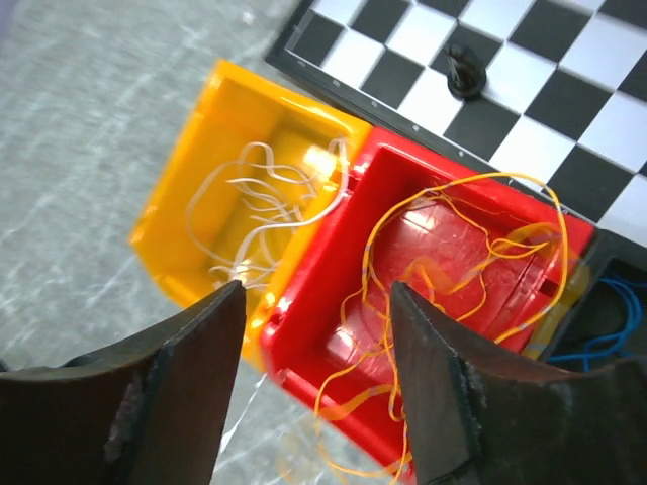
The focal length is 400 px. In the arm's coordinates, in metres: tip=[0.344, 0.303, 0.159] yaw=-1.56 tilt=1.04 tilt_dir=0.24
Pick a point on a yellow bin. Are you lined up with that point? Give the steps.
Yellow bin: at (244, 108)
Where the gripper would land, going straight down: (399, 289)
Error right in the picture: about -0.098 m
Error up in the picture: about 0.128 m
Picture right, in the arm's axes = (cos(yaw), sin(yaw)) = (cos(-1.56), sin(-1.56)) = (0.011, -1.000)
Picture up, in the arm's axes = (-sin(yaw), cos(yaw)) = (1.000, 0.011)
Move = error right * picture right + error up * picture up = -0.098 * (0.011, -1.000) + 0.128 * (1.000, 0.011) = (0.127, 0.099) m
Target = tip + move = (0.344, 0.303) + (0.127, 0.099) = (0.471, 0.402) m
Distance to move = sqrt(0.127^2 + 0.099^2) = 0.161 m
Lined up (within 0.02 m)? 0.161 >= 0.02, so no
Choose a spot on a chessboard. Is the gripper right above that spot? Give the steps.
Chessboard: at (558, 116)
Where the gripper would land, going straight down: (399, 289)
Error right in the picture: about 0.103 m
Error up in the picture: about 0.105 m
Picture right, in the arm's axes = (cos(yaw), sin(yaw)) = (cos(-1.56), sin(-1.56)) = (0.011, -1.000)
Picture up, in the arm's axes = (-sin(yaw), cos(yaw)) = (1.000, 0.011)
Move = error right * picture right + error up * picture up = 0.103 * (0.011, -1.000) + 0.105 * (1.000, 0.011) = (0.106, -0.102) m
Target = tip + move = (0.344, 0.303) + (0.106, -0.102) = (0.450, 0.201) m
Distance to move = sqrt(0.106^2 + (-0.102)^2) = 0.147 m
Lined up (within 0.02 m)? 0.147 >= 0.02, so no
